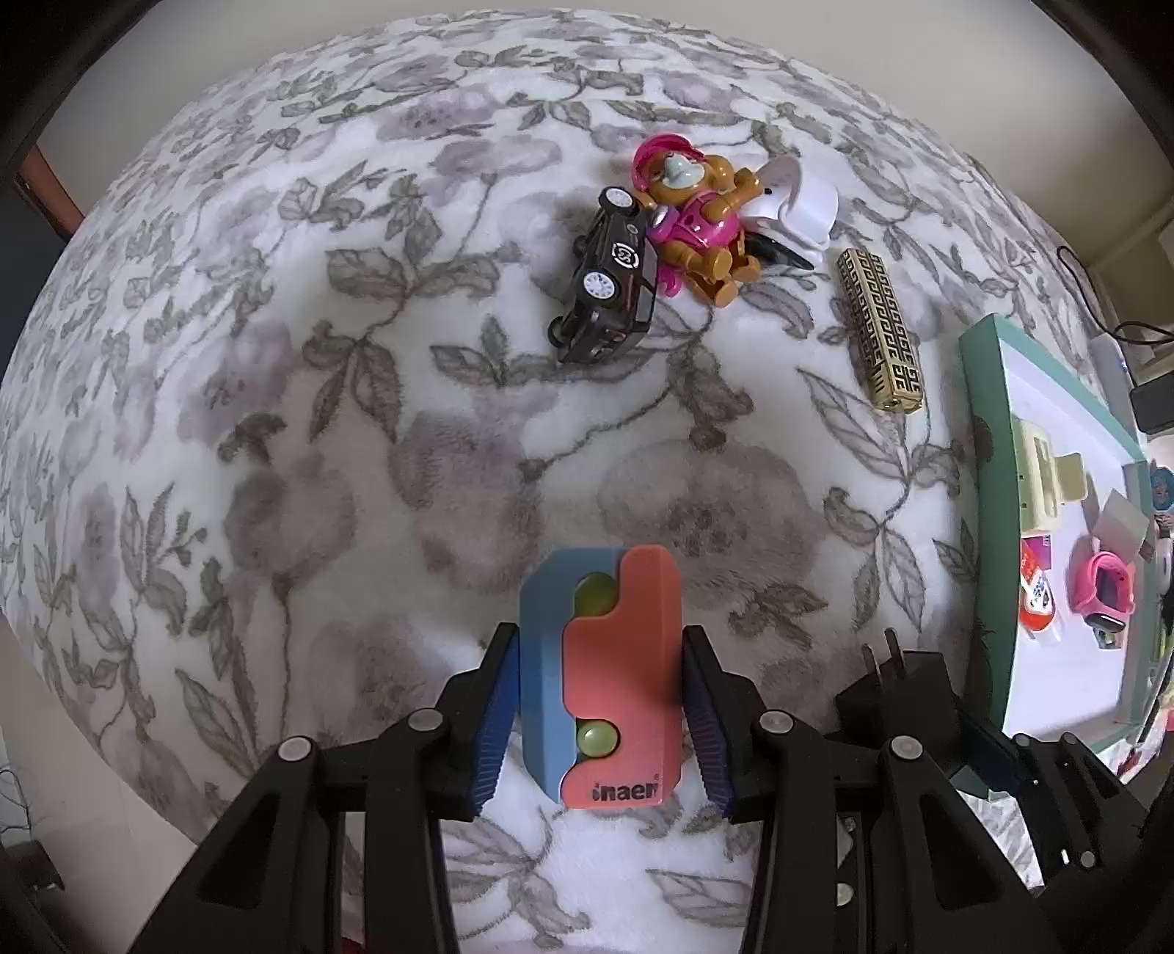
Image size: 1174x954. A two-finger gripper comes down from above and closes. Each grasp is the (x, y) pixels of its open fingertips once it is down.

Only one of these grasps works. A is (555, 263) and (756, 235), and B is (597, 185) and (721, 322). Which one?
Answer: B

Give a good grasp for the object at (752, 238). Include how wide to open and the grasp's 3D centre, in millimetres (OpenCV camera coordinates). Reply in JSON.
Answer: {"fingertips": [[604, 167], [737, 308]], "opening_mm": 90, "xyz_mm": [27, -111, 146]}

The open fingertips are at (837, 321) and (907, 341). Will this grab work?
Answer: Yes

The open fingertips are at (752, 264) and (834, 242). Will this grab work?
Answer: No

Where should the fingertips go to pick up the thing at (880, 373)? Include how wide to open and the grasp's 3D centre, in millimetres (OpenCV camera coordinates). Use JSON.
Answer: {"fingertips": [[826, 376], [935, 379]], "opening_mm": 70, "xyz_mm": [125, -59, 157]}

